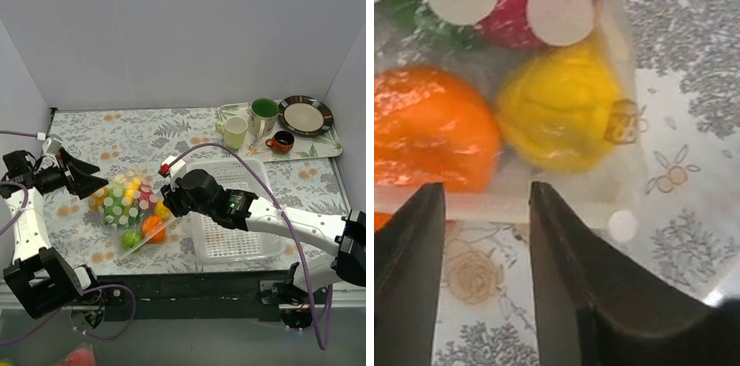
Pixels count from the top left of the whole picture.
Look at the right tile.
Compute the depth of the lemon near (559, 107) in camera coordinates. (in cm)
Estimated at 26.2 centimeters.
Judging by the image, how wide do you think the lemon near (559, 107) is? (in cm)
Maybe 5.7 centimeters.
